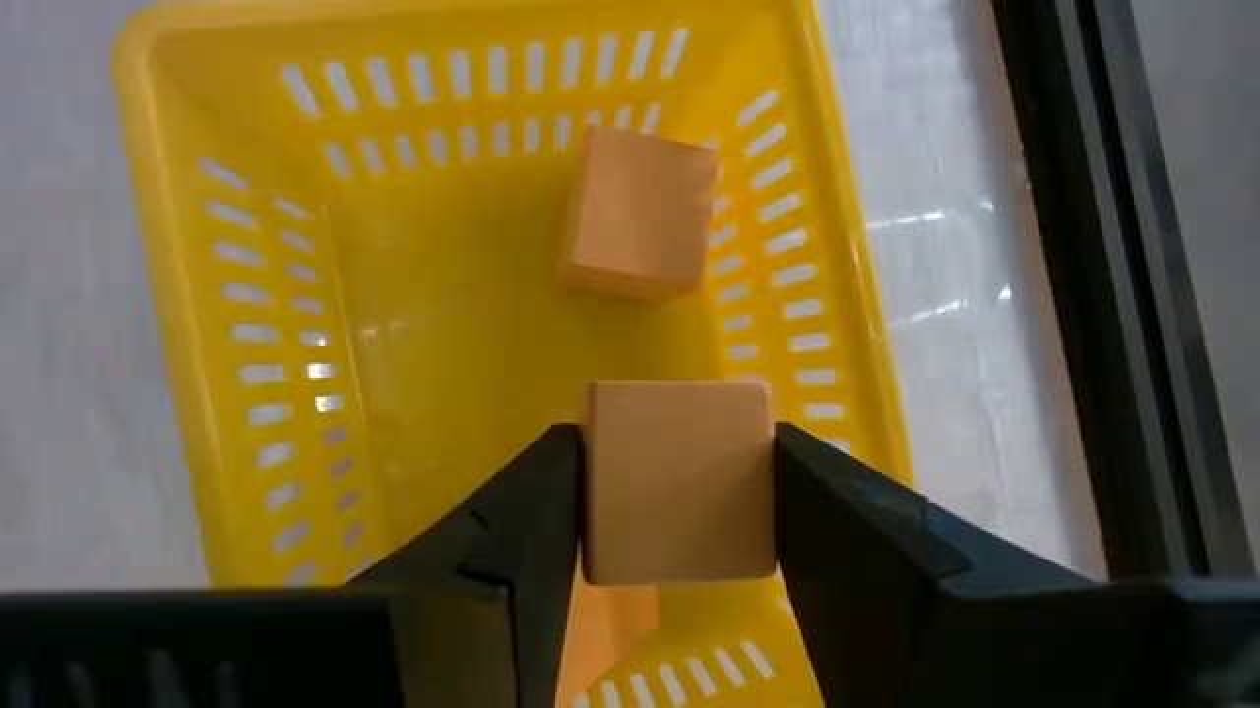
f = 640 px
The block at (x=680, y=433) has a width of 2.6 centimetres.
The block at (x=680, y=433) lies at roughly 9.2 centimetres from the camera.
